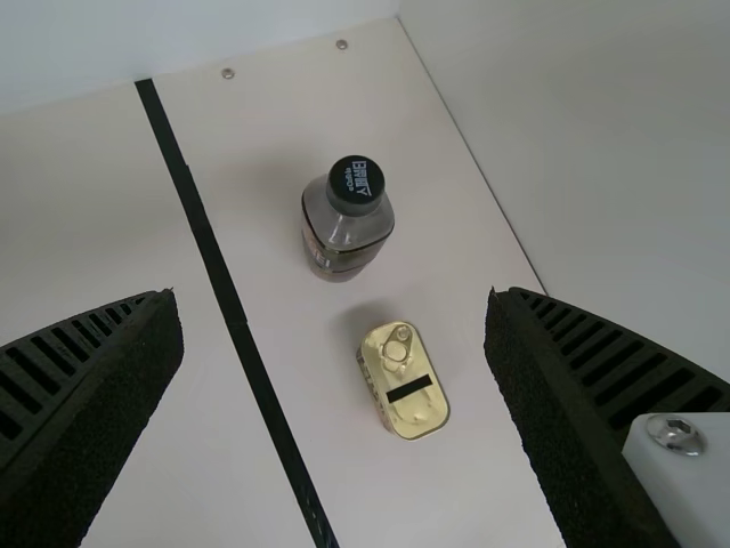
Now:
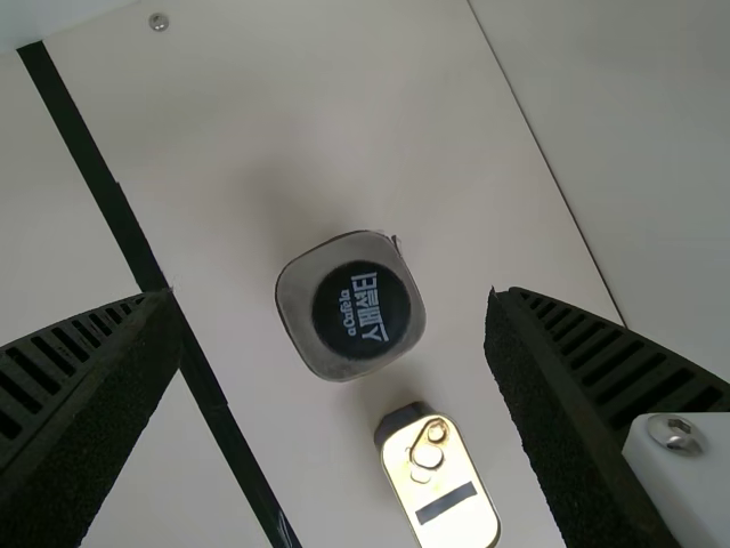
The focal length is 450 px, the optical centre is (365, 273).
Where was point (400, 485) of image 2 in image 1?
[374, 372]
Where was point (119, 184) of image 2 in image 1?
[188, 166]
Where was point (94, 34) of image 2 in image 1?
[185, 79]
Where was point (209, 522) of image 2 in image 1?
[224, 413]
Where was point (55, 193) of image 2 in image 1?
[144, 170]
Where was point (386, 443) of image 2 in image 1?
[364, 342]
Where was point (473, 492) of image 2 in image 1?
[430, 382]
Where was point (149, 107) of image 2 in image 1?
[215, 123]
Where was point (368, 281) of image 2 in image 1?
[360, 166]
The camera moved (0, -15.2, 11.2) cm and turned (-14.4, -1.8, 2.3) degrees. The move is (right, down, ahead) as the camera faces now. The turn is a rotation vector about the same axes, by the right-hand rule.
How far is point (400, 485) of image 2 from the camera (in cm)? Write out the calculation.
Same point in image 1: (374, 372)
Lens distortion: small
Without the rotation = (374, 372) rotated by (14.4, 1.8, -2.3) degrees = (389, 257)
Parallax in y = 257 - 485 = -228 px
Pixels from centre = 257 - 273 = -16 px
Depth = (focal length * move down - pixels from centre * move ahead) / parallax = (450 * (-15.2) - (-16) * 11.2) / (-228) = (-6840 - (-179.2)) / (-228) = -6660.8 / (-228) = 29.2 cm
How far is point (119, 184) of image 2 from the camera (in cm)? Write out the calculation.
Same point in image 1: (188, 166)
Lens distortion: small
Without the rotation = (188, 166) rotated by (14.4, 1.8, -2.3) degrees = (181, 46)
Parallax in y = 46 - 184 = -138 px
Pixels from centre = 46 - 273 = -227 px
Depth = (focal length * move down - pixels from centre * move ahead) / parallax = (450 * (-15.2) - (-227) * 11.2) / (-138) = (-6840 - (-2542.4)) / (-138) = -4297.6 / (-138) = 31.1 cm
